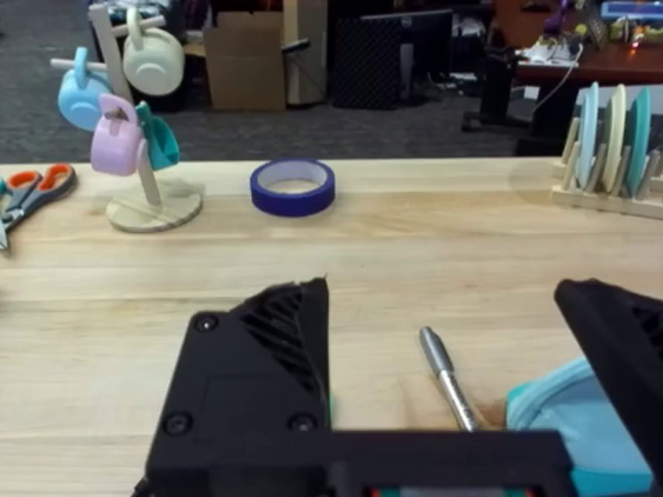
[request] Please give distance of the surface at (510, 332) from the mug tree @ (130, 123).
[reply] Roughly 38.5 centimetres.
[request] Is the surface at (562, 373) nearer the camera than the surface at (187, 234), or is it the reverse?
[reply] The surface at (562, 373).
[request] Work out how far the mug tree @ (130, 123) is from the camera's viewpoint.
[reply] Roughly 47.1 centimetres.
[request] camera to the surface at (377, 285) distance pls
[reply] Roughly 45.5 centimetres.
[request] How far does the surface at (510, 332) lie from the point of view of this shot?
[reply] Roughly 40.6 centimetres.
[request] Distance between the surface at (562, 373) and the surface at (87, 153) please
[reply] Roughly 291.2 centimetres.
